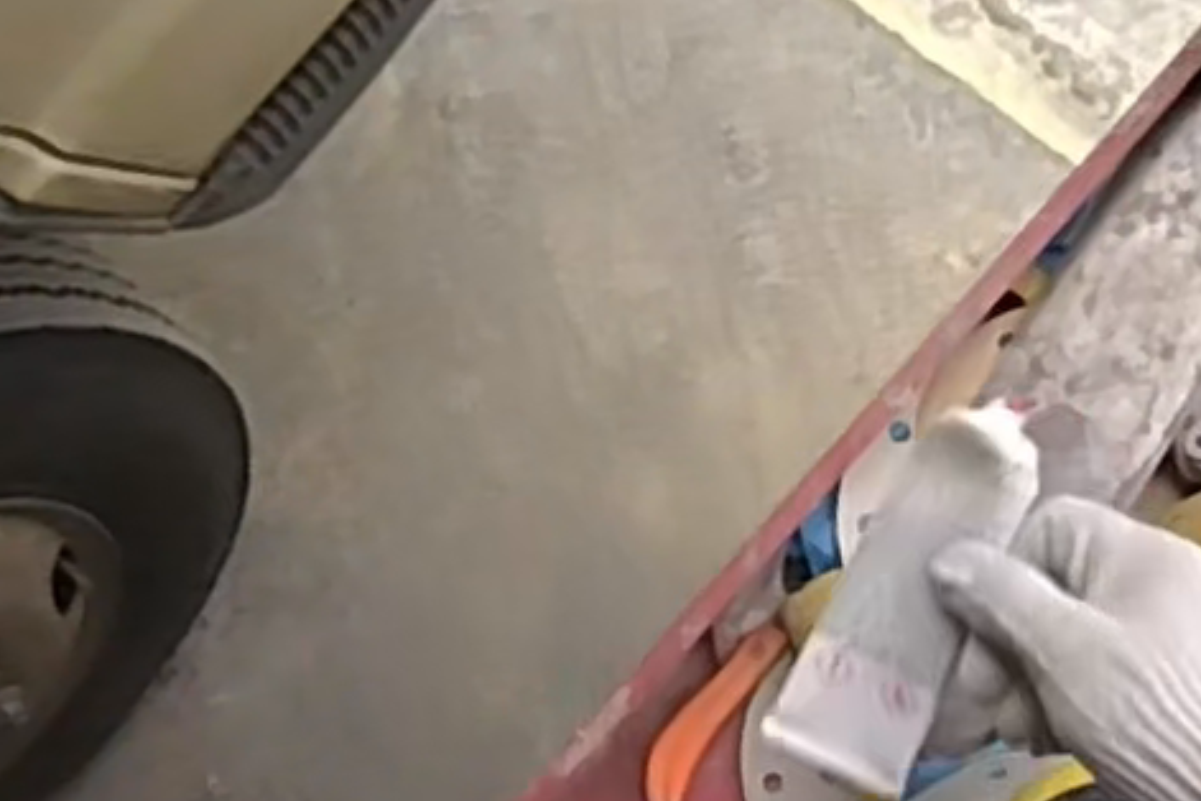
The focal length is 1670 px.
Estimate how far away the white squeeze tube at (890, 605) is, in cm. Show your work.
Endpoints: (1009, 407), (822, 778)
Real size ≈ 14.4 cm
Size in pixels = √((1009 - 822)² + (778 - 407)²) = 415 px
Distance from the camera = focal length · real size / size in pixels = 1670 · 14.4 / 415 = 57.9 cm
